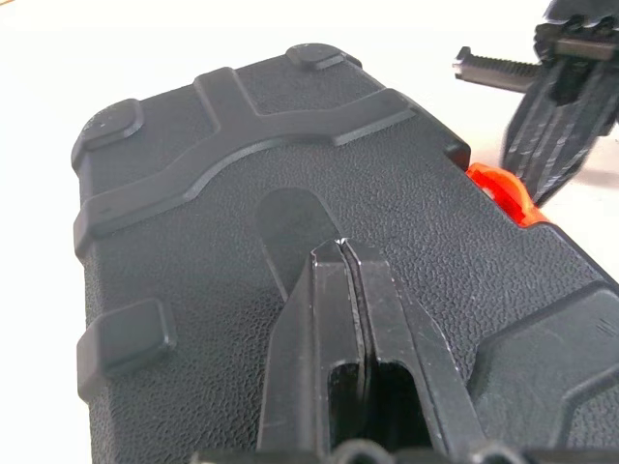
Looking at the spot at (182, 97) and the spot at (387, 129), the one further back is the spot at (182, 97).
The camera depth at the spot at (290, 199) is 15.4 centimeters.
The spot at (546, 297) lies at roughly 11.5 centimeters from the camera.
The spot at (322, 176) sits 16.1 centimeters from the camera.
A straight line from the spot at (538, 130) to the spot at (387, 129) would be 6.2 centimeters long.
From the viewpoint of this photo, the spot at (568, 153) is 13.6 centimeters away.
The camera is separated from the spot at (538, 130) by 14.3 centimeters.
